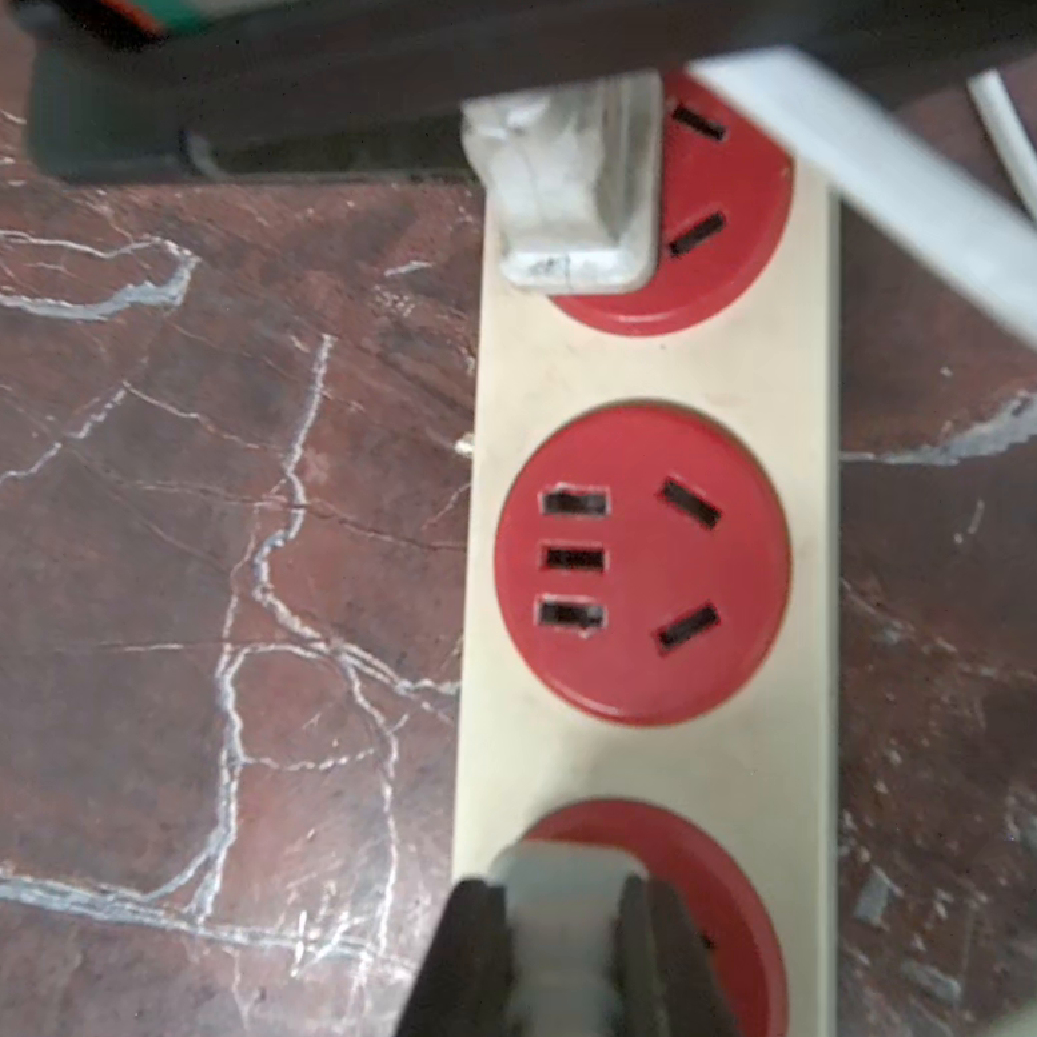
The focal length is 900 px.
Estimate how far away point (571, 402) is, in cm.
11.9
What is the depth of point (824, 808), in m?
0.106
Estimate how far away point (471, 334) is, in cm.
15.3
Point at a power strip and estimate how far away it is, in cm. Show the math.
Location: (737, 766)
Edge pixels: (463, 647), (836, 650)
Apparent span = √((836 - 463)² + (650 - 647)²) = 373 px
Physical span ≈ 4.7 cm
Depth = focal length · physical span / apparent span = 900 · 4.7 / 373 = 11.3 cm
